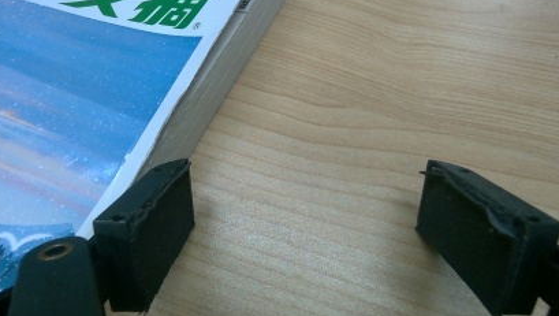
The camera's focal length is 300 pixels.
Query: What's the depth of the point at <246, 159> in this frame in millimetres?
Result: 114mm.
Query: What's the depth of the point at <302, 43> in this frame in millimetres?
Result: 144mm.
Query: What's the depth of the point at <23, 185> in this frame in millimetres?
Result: 88mm.
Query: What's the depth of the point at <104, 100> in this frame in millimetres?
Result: 102mm.
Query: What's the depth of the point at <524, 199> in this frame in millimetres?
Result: 105mm.
